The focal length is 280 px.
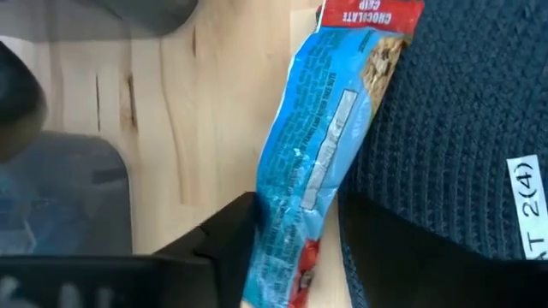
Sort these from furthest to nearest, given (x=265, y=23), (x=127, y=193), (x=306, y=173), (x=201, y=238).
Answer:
(x=127, y=193) → (x=265, y=23) → (x=306, y=173) → (x=201, y=238)

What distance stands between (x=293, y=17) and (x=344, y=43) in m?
0.036

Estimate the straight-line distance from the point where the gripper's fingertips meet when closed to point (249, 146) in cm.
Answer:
3.5

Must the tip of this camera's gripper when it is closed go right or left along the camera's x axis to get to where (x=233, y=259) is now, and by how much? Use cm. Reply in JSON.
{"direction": "left", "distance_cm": 2.1}

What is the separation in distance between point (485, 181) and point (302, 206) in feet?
0.225

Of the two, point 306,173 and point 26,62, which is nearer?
point 306,173

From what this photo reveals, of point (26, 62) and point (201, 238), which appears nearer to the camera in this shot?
point (201, 238)

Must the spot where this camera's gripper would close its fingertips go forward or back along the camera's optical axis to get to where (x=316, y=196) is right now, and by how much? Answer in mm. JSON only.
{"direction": "back", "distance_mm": 18}

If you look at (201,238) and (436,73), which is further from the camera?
(436,73)

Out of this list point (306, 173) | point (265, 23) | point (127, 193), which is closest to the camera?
point (306, 173)

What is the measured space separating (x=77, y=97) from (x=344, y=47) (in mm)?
140

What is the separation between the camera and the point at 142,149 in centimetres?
13.9

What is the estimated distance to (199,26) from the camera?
12.6 centimetres

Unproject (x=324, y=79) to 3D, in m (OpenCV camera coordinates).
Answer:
(0.016, -0.026, 0.091)

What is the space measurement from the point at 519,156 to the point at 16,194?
0.176m

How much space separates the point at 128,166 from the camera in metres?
0.141

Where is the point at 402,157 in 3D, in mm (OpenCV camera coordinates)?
(49, 0, 107)

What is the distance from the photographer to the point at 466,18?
0.098 metres

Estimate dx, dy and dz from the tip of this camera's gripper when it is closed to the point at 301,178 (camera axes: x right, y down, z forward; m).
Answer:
(-0.002, -0.012, -0.018)

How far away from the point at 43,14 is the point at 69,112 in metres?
0.048

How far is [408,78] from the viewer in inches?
4.11

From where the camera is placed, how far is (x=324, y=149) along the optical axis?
90 mm

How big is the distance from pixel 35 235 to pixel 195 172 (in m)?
0.062

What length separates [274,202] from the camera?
3.79 inches

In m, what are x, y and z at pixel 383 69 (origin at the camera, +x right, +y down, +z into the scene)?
(0.034, -0.028, 0.088)

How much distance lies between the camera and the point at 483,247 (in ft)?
0.336

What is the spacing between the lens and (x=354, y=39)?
0.090 meters
